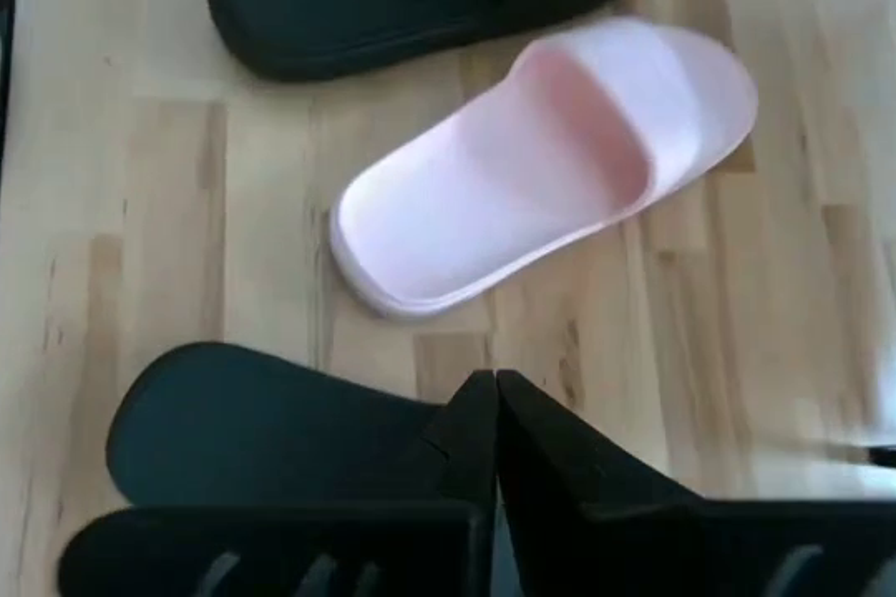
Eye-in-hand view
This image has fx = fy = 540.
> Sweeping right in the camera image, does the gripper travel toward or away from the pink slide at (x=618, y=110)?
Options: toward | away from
toward
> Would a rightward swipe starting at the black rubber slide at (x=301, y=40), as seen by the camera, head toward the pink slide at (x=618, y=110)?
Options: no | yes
yes
